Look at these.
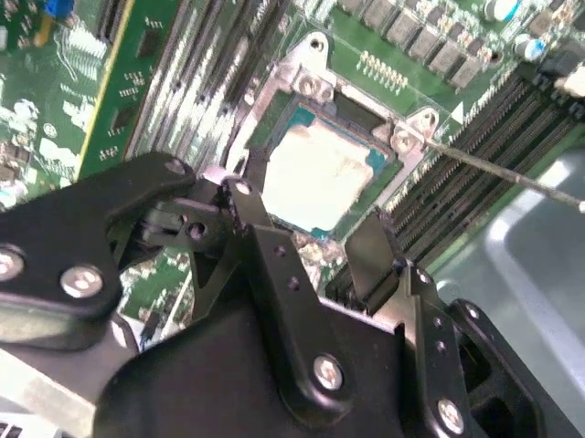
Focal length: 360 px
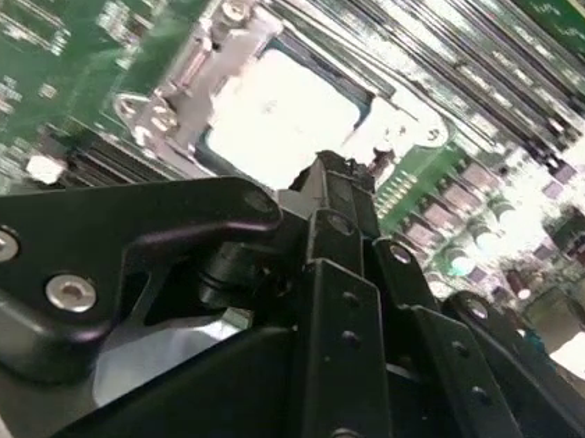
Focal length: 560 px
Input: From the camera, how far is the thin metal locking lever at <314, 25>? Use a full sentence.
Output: The distance between the camera and the thin metal locking lever at <314, 25> comes out to 17.8 cm.
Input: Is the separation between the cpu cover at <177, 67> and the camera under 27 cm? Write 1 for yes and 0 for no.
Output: 1
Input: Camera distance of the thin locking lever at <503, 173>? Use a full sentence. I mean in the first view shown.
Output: From the look of it, the thin locking lever at <503, 173> is 11.2 cm from the camera.
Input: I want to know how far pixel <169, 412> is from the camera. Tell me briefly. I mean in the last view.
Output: The z-distance from the camera to pixel <169, 412> is 6.5 cm.
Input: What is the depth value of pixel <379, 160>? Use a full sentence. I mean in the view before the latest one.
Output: From where the picture was taken, pixel <379, 160> is about 15.7 cm away.
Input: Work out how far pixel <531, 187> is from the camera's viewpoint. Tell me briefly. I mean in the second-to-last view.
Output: The z-distance from the camera to pixel <531, 187> is 10.5 cm.
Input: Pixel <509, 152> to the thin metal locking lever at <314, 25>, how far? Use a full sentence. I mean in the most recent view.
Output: The vector from pixel <509, 152> to the thin metal locking lever at <314, 25> has a length of 8.6 cm.
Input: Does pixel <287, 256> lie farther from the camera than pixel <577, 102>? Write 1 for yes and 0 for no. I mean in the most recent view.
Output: 0
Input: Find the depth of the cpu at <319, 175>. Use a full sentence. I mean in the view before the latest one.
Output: Looking through the camera, the cpu at <319, 175> is about 15.9 cm away.
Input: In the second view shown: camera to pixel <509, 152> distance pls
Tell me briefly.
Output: Pixel <509, 152> appears at a camera distance of 20.3 cm.
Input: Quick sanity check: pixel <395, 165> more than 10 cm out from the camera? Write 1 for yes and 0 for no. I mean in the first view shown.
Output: 1
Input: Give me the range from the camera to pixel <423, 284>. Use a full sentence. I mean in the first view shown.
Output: The distance between the camera and pixel <423, 284> comes out to 11.5 cm.
